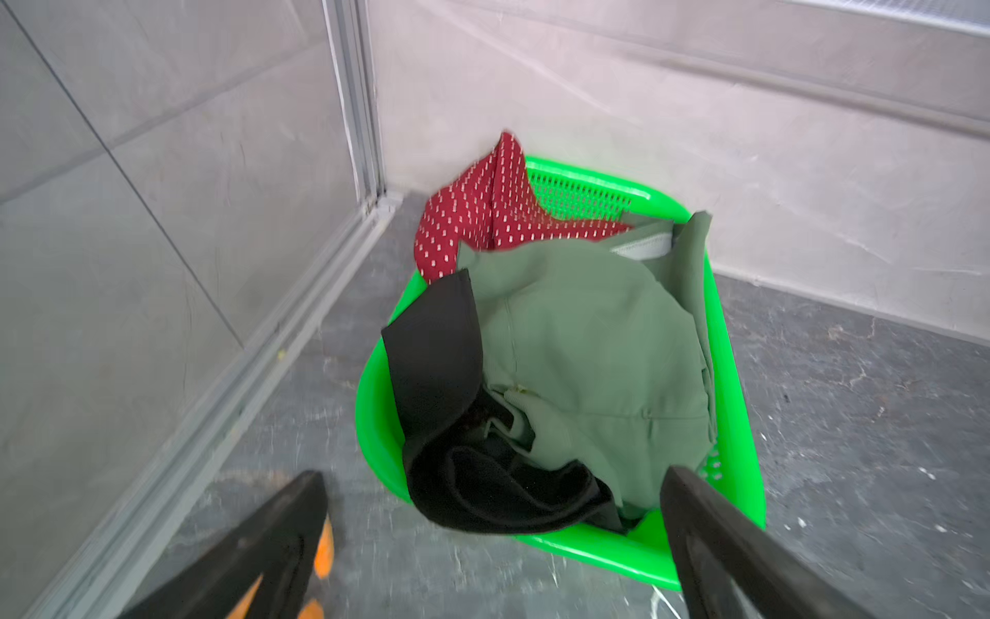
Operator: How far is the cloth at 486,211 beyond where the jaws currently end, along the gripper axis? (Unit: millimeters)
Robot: about 294 millimeters
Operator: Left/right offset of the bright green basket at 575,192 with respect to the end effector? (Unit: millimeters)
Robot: right by 98 millimeters
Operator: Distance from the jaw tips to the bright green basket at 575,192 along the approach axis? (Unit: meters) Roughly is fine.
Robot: about 0.36 meters
